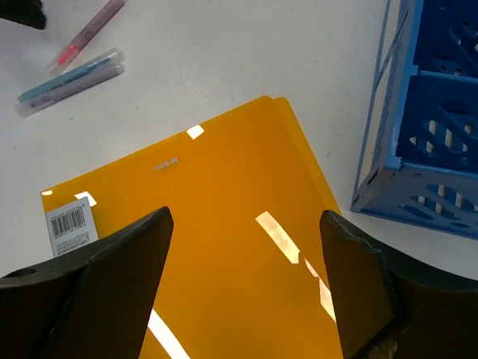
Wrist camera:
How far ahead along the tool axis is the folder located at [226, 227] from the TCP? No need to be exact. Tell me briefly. Roughly 6cm.
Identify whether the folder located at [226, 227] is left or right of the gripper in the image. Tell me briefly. The answer is left.
